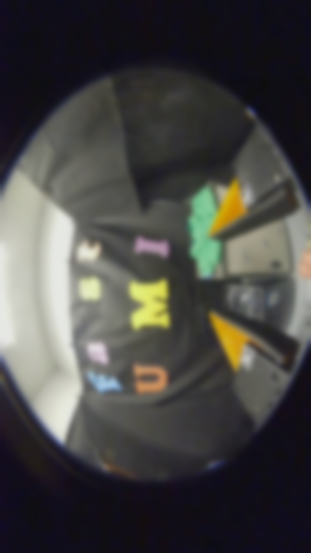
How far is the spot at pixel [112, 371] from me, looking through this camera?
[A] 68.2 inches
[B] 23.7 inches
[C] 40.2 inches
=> B
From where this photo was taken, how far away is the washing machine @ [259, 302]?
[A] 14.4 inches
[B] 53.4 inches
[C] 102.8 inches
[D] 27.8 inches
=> A
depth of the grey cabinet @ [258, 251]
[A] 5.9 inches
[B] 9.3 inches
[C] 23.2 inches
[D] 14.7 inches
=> D
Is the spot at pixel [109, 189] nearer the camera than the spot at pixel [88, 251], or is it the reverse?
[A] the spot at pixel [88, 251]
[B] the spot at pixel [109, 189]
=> B
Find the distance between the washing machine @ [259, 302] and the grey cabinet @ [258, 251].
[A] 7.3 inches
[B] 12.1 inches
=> A
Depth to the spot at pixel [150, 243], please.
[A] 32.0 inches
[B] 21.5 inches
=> A
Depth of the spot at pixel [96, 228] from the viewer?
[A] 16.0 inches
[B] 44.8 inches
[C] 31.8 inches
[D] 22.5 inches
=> C
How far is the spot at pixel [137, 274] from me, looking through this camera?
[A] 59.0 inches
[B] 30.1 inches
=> B
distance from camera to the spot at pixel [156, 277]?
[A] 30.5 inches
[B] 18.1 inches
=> A
